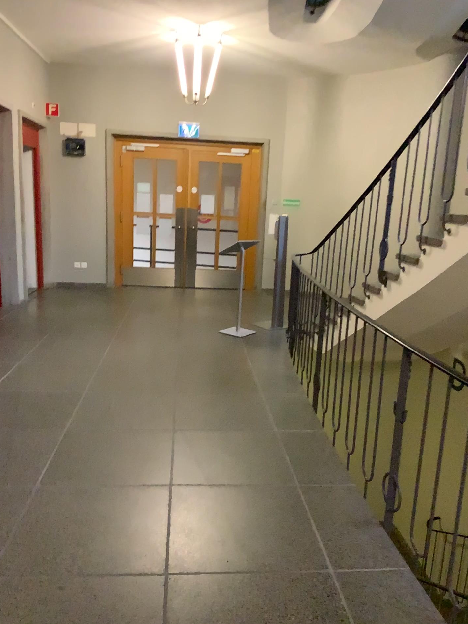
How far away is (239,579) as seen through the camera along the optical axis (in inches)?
83.0

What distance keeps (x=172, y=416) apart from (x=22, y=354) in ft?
5.97

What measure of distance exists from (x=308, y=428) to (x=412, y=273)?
1445mm

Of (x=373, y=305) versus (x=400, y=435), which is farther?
(x=373, y=305)

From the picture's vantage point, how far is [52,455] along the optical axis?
2971mm

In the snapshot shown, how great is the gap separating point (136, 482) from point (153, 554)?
573 mm

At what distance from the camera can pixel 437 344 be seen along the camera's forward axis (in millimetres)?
4477

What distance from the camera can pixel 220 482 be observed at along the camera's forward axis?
2796mm

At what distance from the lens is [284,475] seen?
291cm

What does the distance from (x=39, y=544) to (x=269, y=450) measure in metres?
1.42

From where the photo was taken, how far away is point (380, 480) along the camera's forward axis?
2582 millimetres

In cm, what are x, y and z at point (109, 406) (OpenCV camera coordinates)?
(-88, 66, 369)

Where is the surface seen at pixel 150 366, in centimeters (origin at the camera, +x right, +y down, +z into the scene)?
(-72, 47, 453)

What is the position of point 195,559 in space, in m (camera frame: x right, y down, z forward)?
(-0.16, 1.03, 2.20)

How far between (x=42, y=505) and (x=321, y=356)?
2165mm

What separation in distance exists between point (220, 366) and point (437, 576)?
9.18ft

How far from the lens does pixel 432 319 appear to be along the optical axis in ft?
14.2

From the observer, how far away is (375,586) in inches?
82.7

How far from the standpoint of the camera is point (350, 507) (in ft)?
8.64
